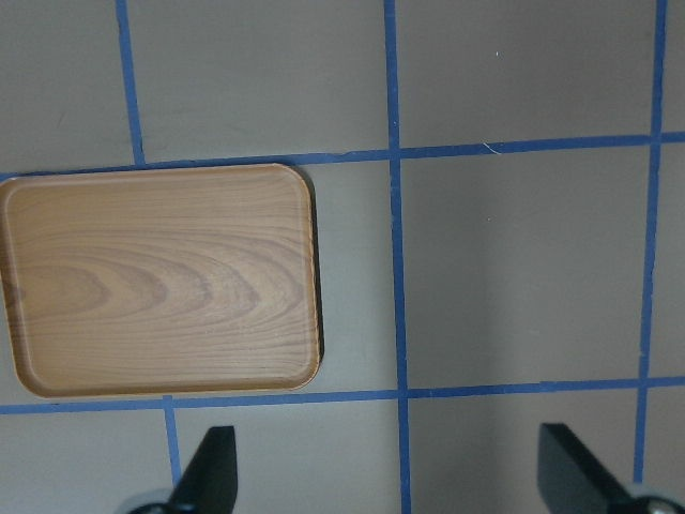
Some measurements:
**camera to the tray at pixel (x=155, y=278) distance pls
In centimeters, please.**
49.2 cm

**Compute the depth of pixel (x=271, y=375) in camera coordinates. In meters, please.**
0.507 m

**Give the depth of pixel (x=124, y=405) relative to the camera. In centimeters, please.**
51.6 cm

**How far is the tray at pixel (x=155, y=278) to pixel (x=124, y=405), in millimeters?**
141 mm

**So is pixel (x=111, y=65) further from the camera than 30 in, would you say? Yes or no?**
No

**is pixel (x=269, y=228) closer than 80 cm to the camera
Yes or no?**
Yes

